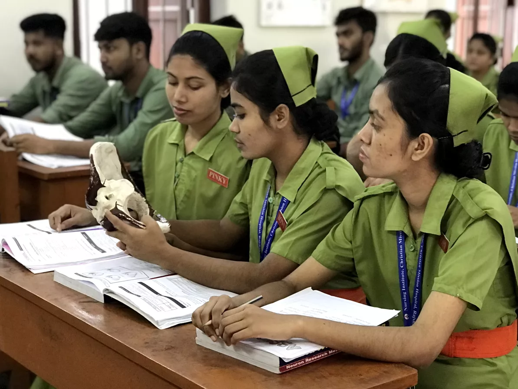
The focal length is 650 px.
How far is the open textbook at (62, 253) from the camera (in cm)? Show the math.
Opposite edges: (5, 251), (115, 240)
True span ≈ 29.1 cm
Span in the image = √((115 - 5)² + (251 - 240)²) = 111 px
Distance = focal length × true span / span in the image = 650 × 29.1 / 111 = 170.4 cm
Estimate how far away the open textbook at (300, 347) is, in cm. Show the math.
Opposite edges: (196, 341), (397, 311)
True span ≈ 37.1 cm
Span in the image = √((397 - 196)² + (341 - 311)²) = 203 px
Distance = focal length × true span / span in the image = 650 × 37.1 / 203 = 118.8 cm
